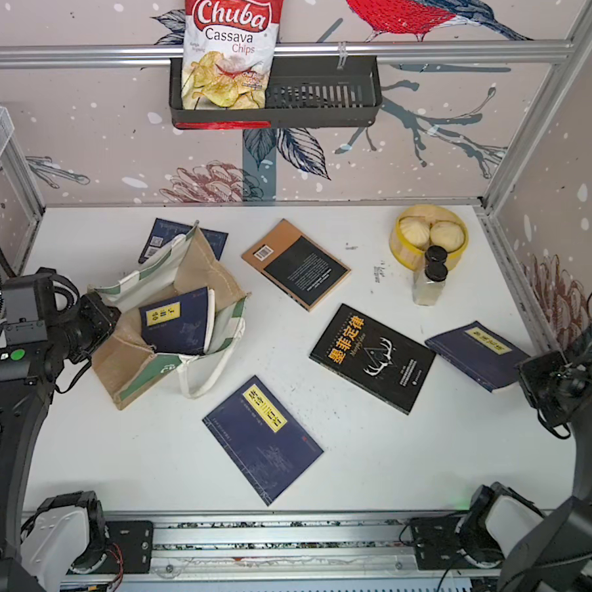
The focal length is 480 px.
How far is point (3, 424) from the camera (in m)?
0.48
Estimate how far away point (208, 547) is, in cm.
75.8
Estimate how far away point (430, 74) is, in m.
1.01
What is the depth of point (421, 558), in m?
0.74
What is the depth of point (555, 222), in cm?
111.9
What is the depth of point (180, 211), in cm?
126.8
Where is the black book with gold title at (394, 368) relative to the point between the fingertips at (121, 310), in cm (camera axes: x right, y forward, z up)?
50.1, 11.8, -12.8
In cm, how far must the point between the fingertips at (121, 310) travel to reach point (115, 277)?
6.3
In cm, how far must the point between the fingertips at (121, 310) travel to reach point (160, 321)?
16.8
